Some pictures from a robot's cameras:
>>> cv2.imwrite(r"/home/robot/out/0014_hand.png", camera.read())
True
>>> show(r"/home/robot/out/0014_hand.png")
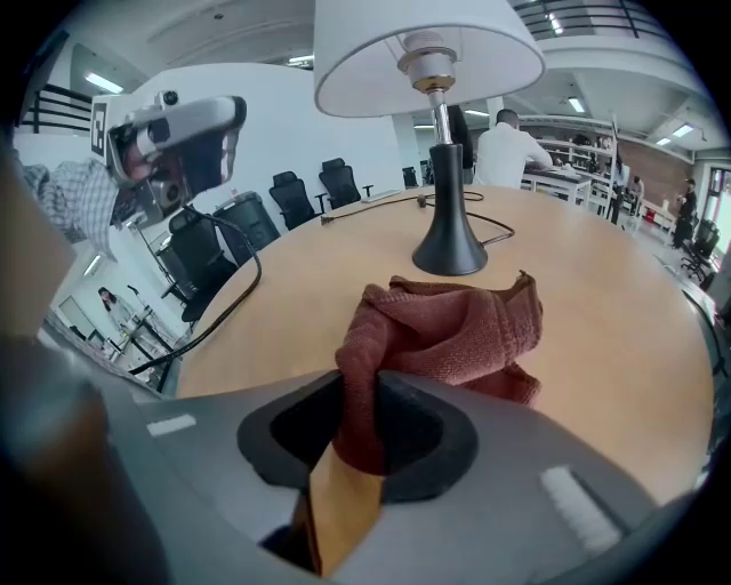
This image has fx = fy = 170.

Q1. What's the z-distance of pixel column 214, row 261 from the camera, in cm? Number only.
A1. 96

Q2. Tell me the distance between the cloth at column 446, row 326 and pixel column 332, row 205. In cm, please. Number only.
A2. 244

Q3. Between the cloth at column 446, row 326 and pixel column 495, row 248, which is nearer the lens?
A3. cloth at column 446, row 326

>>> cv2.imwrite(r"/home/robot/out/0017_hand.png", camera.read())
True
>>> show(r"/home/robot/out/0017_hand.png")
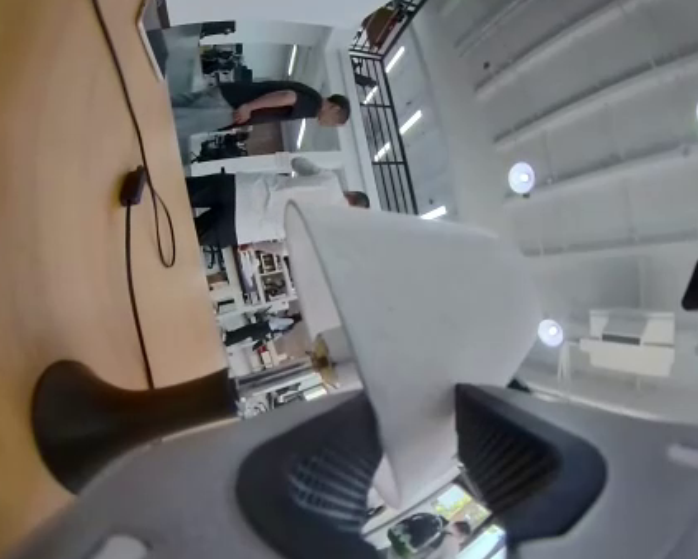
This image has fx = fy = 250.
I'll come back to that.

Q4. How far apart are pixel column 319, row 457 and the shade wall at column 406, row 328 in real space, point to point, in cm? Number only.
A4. 6

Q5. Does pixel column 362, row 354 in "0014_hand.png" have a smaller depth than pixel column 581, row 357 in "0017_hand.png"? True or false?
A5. true

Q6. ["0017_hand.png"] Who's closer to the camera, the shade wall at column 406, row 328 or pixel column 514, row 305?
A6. shade wall at column 406, row 328

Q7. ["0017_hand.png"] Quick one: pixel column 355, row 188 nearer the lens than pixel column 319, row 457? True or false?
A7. false

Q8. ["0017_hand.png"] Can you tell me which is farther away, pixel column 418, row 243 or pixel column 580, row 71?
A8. pixel column 580, row 71

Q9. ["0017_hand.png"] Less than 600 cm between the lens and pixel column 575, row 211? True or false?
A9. true

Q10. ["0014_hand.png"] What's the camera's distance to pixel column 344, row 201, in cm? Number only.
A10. 228

